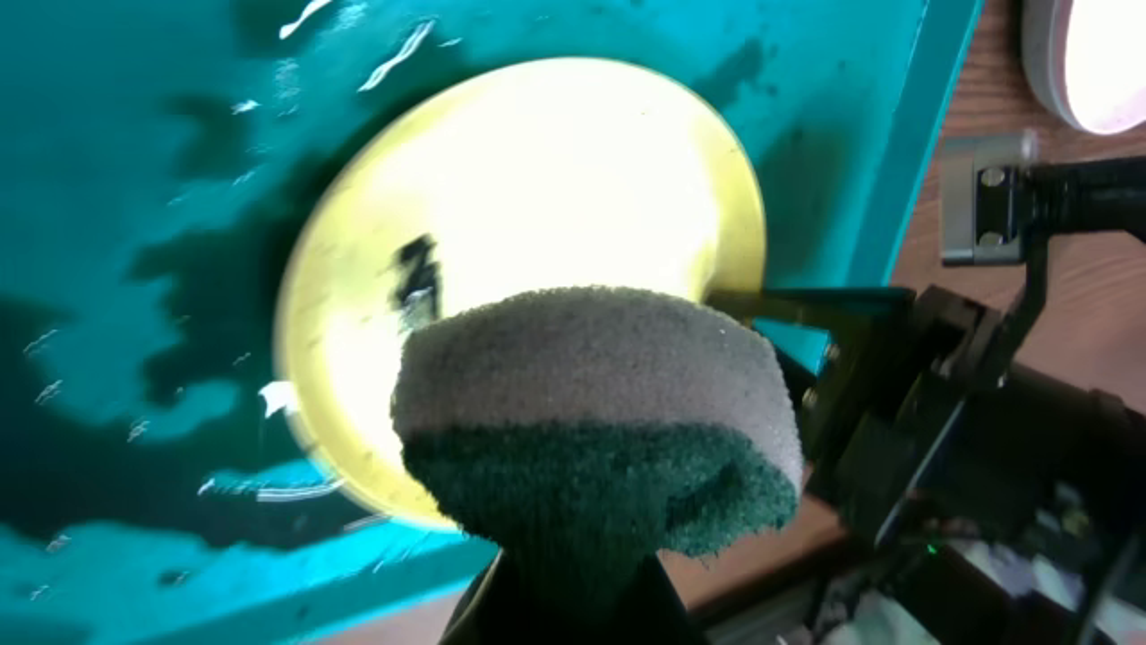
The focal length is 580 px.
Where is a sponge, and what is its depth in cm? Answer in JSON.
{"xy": [595, 418], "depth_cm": 6.3}
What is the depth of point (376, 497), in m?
0.22
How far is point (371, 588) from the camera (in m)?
0.26
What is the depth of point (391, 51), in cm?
16.5
